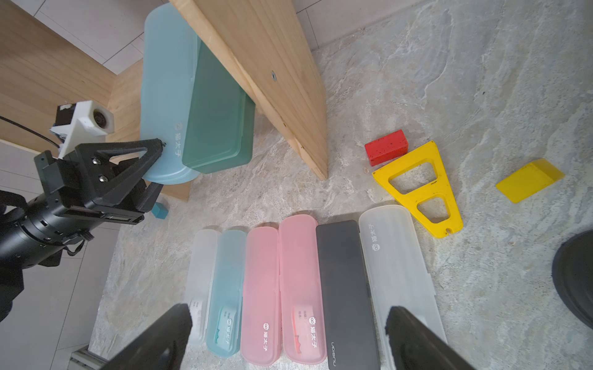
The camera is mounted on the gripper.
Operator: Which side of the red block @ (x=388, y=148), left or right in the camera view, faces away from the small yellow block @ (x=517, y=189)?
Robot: left
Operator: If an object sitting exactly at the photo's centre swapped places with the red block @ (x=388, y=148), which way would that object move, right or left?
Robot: right
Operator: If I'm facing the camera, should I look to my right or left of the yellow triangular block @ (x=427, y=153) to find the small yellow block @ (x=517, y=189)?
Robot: left
